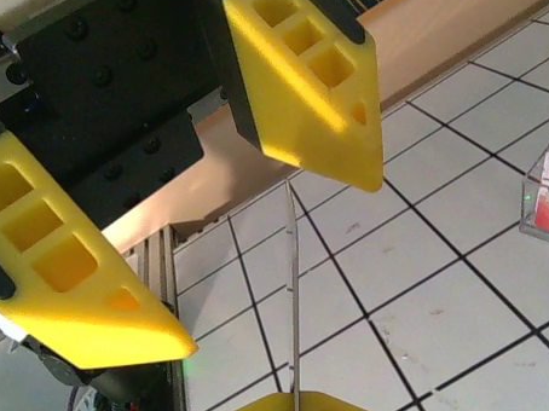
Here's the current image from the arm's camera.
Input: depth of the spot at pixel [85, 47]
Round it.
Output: 13 centimeters
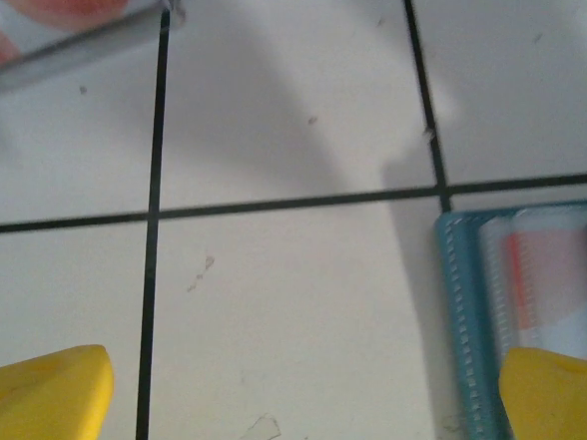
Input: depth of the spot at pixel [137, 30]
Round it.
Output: 16 centimeters
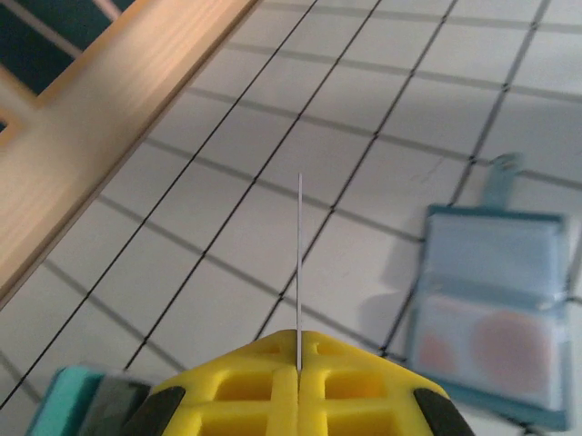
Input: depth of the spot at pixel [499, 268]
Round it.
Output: 28 centimeters
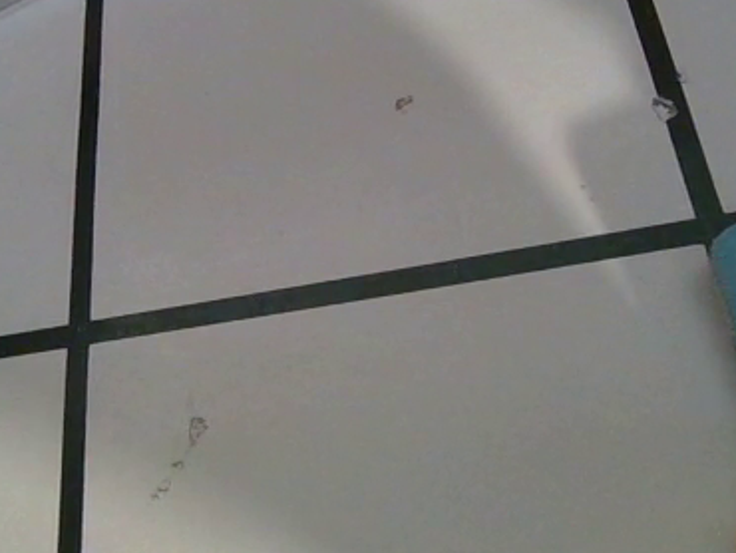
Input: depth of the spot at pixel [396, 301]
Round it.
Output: 12 centimeters
